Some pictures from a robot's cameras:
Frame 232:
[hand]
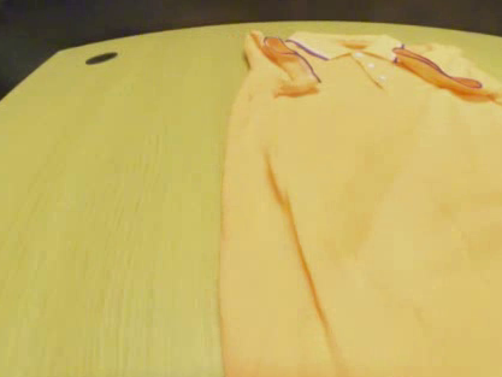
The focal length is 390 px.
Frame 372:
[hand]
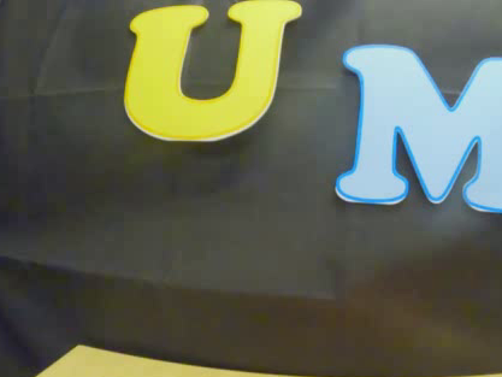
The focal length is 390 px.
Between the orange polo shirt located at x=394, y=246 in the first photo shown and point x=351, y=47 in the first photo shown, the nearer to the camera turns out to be the orange polo shirt located at x=394, y=246 in the first photo shown.
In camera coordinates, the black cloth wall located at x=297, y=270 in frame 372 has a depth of 64 centimetres.
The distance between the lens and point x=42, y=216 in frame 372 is 72 centimetres.
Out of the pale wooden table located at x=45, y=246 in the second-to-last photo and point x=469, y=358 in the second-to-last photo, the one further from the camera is the pale wooden table located at x=45, y=246 in the second-to-last photo.
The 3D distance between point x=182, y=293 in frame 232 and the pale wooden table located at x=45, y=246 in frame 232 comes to 12 centimetres.
